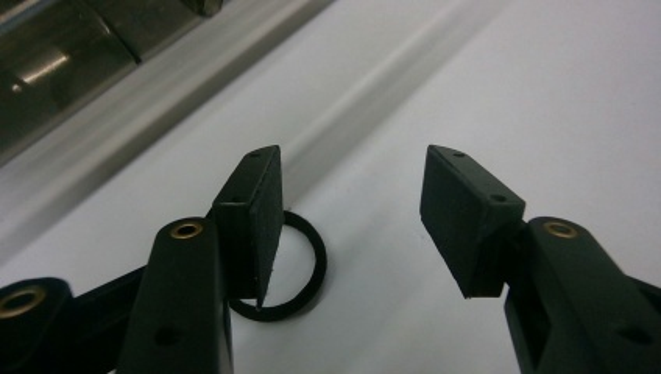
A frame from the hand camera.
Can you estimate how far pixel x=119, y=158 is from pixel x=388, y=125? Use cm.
13.7 cm
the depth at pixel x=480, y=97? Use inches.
7.0 in or so.
